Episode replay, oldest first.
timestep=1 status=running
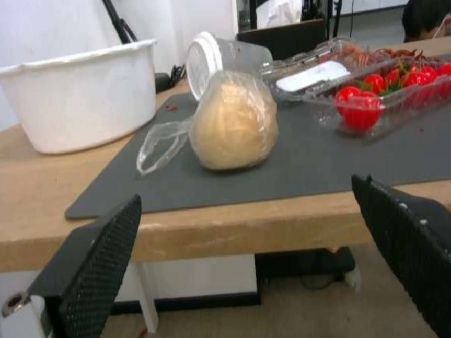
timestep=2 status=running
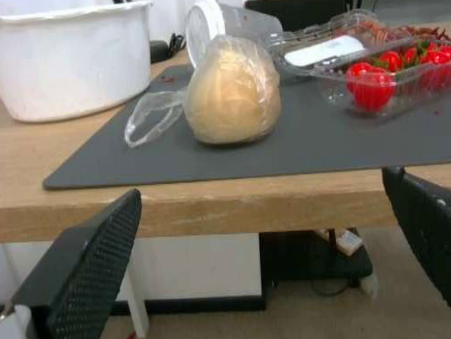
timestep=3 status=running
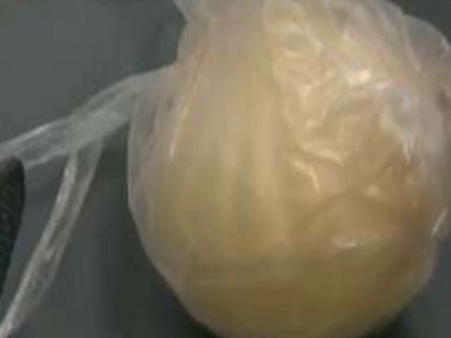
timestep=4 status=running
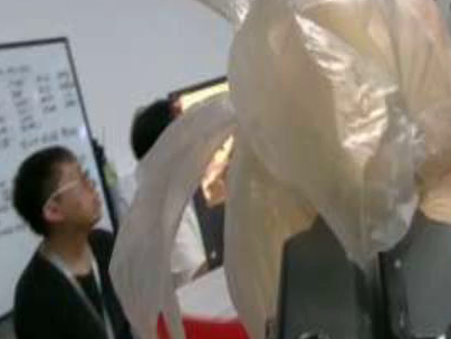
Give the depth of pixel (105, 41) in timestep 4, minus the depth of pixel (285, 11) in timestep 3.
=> 280.4 cm
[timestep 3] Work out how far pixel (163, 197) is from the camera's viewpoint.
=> roughly 12.8 cm
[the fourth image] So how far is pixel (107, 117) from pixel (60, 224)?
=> roughly 109.3 cm
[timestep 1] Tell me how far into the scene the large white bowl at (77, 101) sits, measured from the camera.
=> roughly 31.6 cm
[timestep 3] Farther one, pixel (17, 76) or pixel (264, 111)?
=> pixel (17, 76)
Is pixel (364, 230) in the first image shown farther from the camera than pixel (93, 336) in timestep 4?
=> no
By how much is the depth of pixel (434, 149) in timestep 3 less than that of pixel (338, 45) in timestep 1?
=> 31.6 cm
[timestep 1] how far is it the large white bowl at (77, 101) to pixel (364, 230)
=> roughly 32.9 cm
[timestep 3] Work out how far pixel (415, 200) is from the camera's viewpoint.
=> roughly 11.5 cm
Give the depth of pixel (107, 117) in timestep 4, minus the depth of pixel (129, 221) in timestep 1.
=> 276.9 cm
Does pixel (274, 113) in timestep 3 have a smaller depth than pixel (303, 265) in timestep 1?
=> yes
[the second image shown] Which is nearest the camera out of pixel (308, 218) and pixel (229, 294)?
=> pixel (308, 218)
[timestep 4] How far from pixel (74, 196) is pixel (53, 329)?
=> roughly 31.5 cm
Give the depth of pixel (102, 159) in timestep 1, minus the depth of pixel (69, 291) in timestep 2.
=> 24.1 cm
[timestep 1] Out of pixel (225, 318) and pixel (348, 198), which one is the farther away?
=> pixel (225, 318)
